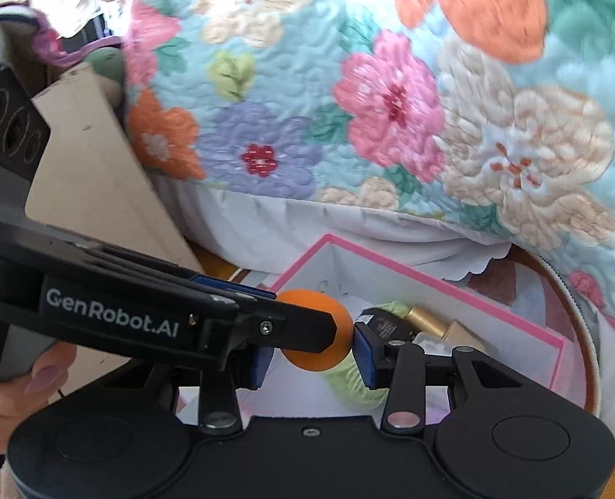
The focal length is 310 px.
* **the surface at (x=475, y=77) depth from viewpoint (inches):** 6
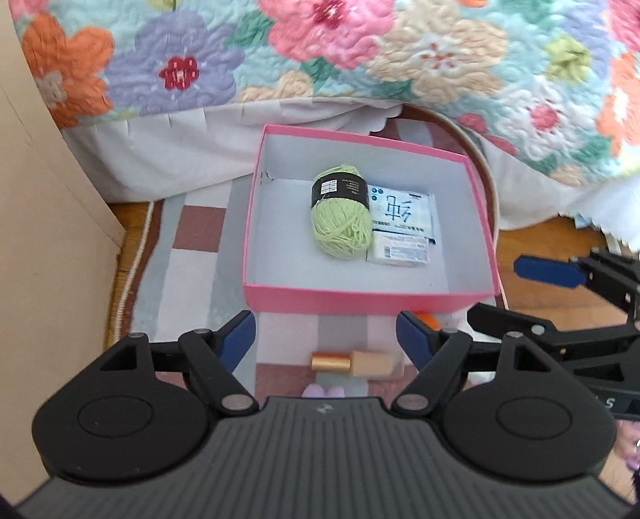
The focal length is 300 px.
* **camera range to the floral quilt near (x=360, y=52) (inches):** 12
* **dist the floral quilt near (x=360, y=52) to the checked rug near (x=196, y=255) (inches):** 13
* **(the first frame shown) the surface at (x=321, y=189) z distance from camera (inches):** 15
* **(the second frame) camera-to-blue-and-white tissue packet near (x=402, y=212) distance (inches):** 17
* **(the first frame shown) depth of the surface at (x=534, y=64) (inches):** 4
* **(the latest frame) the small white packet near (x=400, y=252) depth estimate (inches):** 15
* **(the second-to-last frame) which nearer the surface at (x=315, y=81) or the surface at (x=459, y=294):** surface at (x=459, y=294)
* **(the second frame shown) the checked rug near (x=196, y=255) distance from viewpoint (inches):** 14
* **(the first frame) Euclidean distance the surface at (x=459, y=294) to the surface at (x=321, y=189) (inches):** 8
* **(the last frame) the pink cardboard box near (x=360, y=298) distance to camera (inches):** 11
